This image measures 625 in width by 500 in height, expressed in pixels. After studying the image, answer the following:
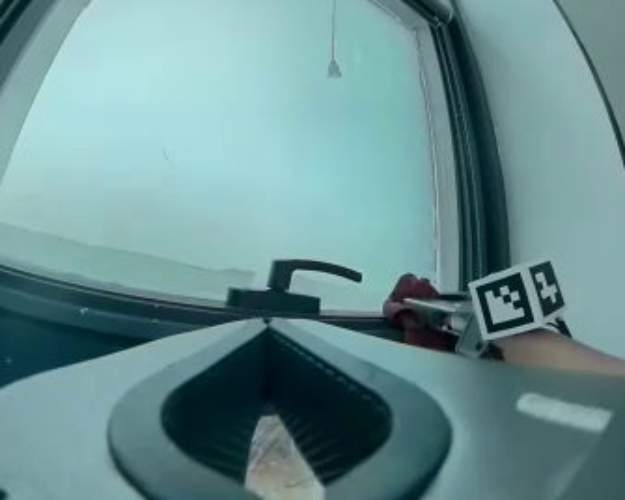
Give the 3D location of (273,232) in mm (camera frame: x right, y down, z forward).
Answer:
(-51, -23, 372)

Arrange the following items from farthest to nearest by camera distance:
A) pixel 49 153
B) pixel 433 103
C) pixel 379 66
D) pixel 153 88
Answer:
1. pixel 433 103
2. pixel 379 66
3. pixel 153 88
4. pixel 49 153

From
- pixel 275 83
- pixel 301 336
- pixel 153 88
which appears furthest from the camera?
pixel 275 83

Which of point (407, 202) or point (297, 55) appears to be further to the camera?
point (407, 202)

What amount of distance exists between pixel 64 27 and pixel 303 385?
460 millimetres

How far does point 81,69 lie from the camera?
0.732ft

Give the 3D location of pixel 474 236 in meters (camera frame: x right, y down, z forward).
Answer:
(0.319, -0.017, 0.539)

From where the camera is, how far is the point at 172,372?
0.242 feet

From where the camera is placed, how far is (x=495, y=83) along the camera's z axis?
570 mm

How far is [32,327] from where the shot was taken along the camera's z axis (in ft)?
0.542

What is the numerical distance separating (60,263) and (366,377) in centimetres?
31.1

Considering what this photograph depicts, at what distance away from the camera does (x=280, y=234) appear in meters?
0.379

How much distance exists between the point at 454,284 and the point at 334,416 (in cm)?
54.2

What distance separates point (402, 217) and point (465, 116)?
0.955 feet

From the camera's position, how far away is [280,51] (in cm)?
39.0

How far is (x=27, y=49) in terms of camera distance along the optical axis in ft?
0.574

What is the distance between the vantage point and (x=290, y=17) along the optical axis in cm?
40.6

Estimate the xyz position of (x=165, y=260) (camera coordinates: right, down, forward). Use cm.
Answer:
(-16.4, 1.7, 29.3)

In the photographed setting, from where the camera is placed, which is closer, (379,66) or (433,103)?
(379,66)

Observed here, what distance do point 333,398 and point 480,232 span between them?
557 millimetres

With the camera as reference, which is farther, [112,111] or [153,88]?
[153,88]

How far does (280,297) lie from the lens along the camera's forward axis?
1.083 ft

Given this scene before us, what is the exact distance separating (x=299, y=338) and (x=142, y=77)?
0.363 meters
